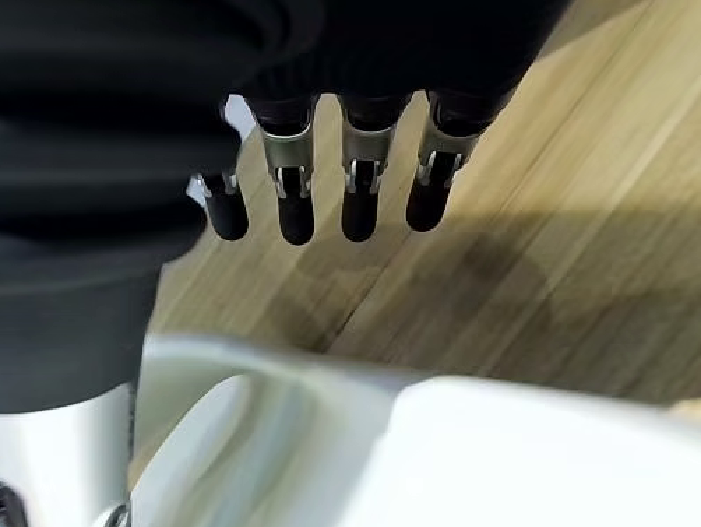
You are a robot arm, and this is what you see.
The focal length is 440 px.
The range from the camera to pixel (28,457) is 6 cm.
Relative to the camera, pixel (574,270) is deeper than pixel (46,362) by 11 cm.
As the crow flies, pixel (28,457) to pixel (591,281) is 17 cm.
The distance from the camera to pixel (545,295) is 17 cm.
